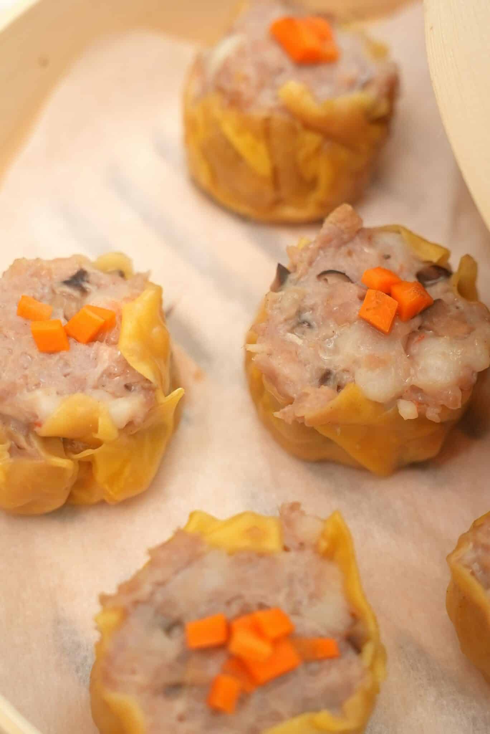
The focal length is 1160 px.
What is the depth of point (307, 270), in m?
0.200
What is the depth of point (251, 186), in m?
0.227
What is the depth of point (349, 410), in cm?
18.7
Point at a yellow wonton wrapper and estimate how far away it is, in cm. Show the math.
Pixel: (359, 414)
Opposite edges: (313, 460), (476, 266)
Apparent size = sqrt((476 - 313)^2 + (460 - 266)^2) = 253 px
True size ≈ 4.3 cm
Distance from the camera = focal length * true size / apparent size = 1160 * 4.3 / 253 = 19.7 cm
